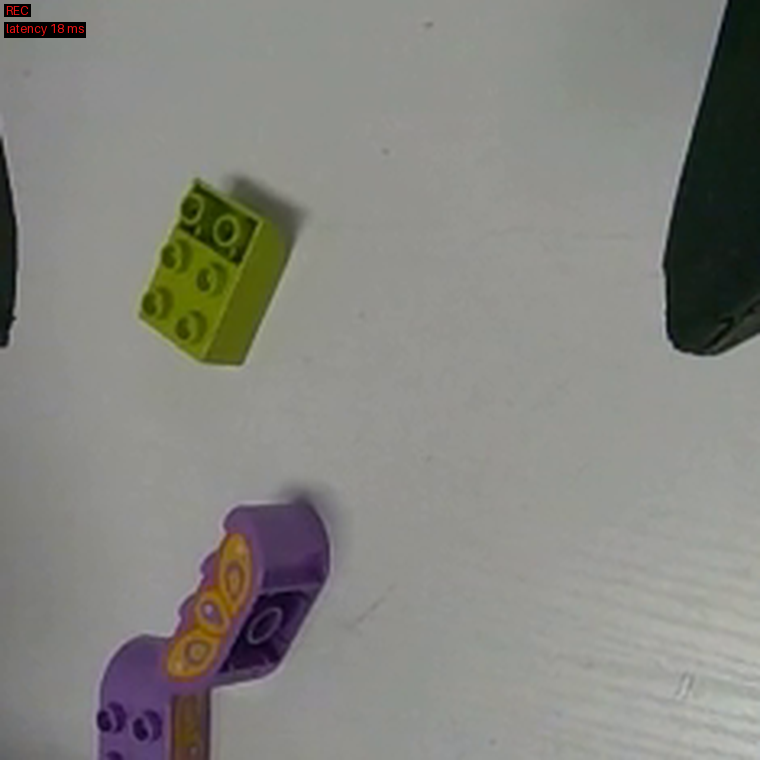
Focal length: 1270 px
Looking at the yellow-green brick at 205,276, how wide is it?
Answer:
Just about 37 mm.
